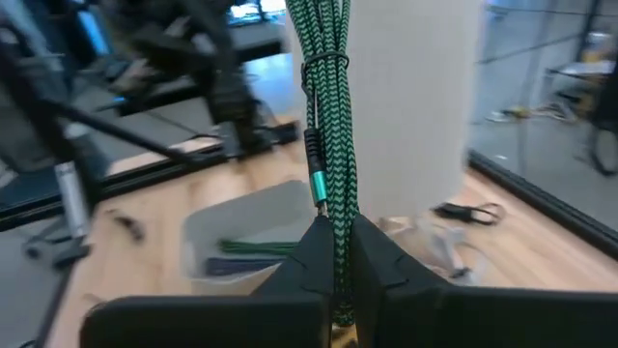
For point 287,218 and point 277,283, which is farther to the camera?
point 287,218

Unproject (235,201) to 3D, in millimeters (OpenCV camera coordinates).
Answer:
(-113, 40, 494)

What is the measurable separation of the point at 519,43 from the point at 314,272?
4.562 metres

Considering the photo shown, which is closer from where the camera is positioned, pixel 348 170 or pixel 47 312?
pixel 348 170

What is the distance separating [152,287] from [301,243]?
47.8 cm

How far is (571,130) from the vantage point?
2.150 metres

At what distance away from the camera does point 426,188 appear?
0.261 m

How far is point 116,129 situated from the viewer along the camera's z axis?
629mm

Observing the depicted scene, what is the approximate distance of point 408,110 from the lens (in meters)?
0.228

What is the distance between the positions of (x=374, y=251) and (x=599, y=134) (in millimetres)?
2765

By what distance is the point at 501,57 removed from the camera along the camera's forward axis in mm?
3433

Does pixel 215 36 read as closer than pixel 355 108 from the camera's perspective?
No

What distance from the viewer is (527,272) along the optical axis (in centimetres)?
39.6

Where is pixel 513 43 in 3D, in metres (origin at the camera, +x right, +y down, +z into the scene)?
(2.440, -1.570, 3.649)

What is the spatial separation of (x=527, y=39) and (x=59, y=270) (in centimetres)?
462.3

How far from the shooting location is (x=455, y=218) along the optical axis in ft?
1.604

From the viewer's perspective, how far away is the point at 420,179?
256 mm
